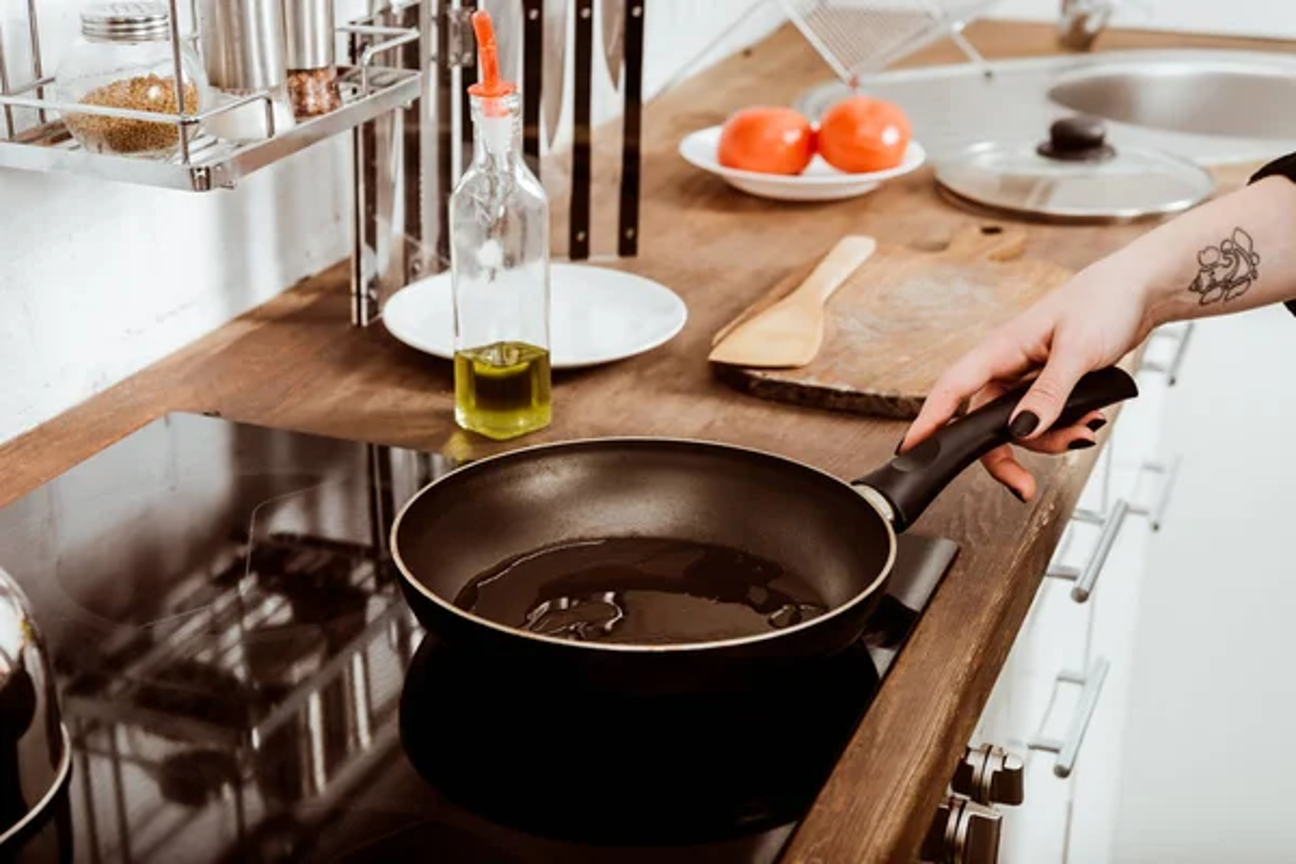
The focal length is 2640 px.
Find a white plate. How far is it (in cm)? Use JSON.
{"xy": [573, 316], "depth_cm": 187.0}
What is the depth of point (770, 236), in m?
2.083
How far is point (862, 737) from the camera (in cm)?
138.9
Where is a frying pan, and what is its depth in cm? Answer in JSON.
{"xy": [690, 510], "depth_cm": 155.2}
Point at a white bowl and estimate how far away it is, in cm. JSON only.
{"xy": [795, 184], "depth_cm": 213.8}
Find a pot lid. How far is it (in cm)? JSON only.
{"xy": [1074, 178], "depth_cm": 220.1}
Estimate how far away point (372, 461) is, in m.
1.648
